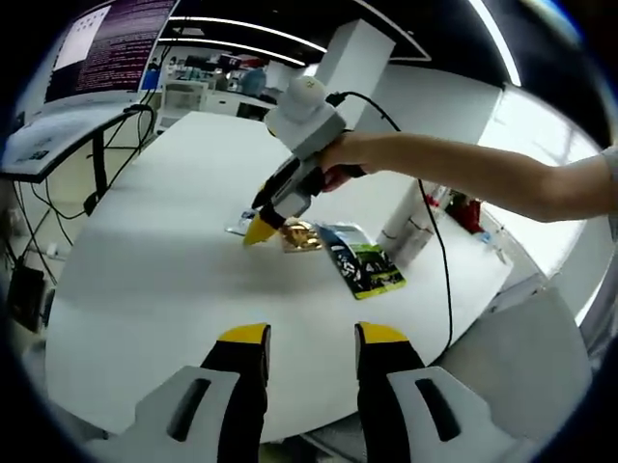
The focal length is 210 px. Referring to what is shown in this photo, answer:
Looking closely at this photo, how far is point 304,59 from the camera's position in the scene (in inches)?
164.91

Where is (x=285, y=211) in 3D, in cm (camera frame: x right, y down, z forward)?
(-3.1, -2.2, 22.7)

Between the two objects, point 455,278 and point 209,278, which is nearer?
point 209,278

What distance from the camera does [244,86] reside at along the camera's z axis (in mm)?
3031

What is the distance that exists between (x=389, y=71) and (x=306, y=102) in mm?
4159

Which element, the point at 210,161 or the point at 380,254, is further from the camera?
the point at 210,161

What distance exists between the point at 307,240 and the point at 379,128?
11.524ft

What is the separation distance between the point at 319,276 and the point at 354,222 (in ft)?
0.64

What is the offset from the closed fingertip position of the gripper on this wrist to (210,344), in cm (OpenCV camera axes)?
(-8.6, 4.8, 1.5)

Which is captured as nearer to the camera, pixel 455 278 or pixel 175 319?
pixel 175 319

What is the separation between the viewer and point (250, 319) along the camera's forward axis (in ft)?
0.58

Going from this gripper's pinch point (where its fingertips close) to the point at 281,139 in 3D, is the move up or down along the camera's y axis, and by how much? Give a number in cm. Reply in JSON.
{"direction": "up", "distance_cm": 14.2}

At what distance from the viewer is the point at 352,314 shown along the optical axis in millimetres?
227

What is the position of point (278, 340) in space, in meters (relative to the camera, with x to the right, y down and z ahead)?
(-0.032, 0.103, 0.171)

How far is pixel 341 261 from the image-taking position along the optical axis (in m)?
0.29

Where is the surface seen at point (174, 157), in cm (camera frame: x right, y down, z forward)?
(-30.8, -16.3, 35.6)

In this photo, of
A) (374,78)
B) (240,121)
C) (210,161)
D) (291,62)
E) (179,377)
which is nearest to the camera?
(179,377)

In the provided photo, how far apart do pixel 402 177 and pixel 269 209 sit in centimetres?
117.6

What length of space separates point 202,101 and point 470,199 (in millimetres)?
2151

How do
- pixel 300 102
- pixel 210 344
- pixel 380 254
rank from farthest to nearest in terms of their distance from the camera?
pixel 380 254, pixel 300 102, pixel 210 344

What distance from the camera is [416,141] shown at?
175 millimetres

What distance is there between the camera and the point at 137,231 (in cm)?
18.7

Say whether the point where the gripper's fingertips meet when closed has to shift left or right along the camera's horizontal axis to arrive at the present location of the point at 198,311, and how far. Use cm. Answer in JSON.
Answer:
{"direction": "left", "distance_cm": 10.5}

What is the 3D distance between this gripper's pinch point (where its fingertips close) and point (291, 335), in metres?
0.08

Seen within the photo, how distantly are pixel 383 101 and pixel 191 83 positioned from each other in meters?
3.09

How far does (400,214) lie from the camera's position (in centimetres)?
32.8

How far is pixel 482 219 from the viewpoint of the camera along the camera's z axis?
1809mm
